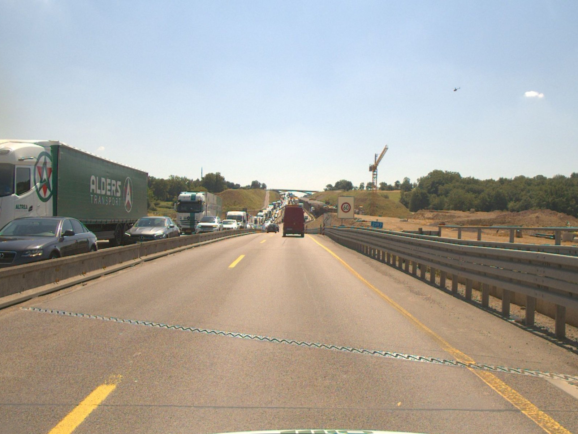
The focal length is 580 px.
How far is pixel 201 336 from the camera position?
24.6 feet

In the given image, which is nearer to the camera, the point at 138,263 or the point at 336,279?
the point at 336,279

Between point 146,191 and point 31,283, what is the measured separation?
79.2 ft

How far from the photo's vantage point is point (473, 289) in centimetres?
1363

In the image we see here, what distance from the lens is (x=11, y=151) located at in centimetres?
1830

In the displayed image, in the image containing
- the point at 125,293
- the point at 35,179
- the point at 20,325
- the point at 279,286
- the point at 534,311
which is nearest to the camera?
the point at 20,325

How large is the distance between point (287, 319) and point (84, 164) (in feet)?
56.6

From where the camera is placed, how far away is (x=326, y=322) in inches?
339

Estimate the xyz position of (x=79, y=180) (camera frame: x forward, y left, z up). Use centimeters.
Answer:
(2293, 821, 135)

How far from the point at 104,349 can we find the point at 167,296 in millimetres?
4379

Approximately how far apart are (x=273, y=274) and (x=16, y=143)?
1029 cm

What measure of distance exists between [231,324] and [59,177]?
1509cm

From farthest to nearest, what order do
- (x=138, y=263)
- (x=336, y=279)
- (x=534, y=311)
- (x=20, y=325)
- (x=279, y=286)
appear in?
(x=138, y=263) → (x=336, y=279) → (x=279, y=286) → (x=534, y=311) → (x=20, y=325)

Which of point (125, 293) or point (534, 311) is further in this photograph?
point (125, 293)

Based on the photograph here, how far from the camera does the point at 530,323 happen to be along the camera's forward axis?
9155 mm

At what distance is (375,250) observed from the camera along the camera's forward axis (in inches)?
951

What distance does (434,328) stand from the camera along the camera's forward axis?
8.30m

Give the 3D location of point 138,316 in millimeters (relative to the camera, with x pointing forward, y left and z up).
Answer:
(8912, 2294, -1445)

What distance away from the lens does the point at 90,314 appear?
8985mm

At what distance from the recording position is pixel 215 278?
1464 cm

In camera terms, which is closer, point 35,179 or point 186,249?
point 35,179

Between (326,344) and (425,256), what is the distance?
30.4 feet

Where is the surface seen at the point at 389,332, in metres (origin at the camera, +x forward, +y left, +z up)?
(7.97, -1.37, -1.51)
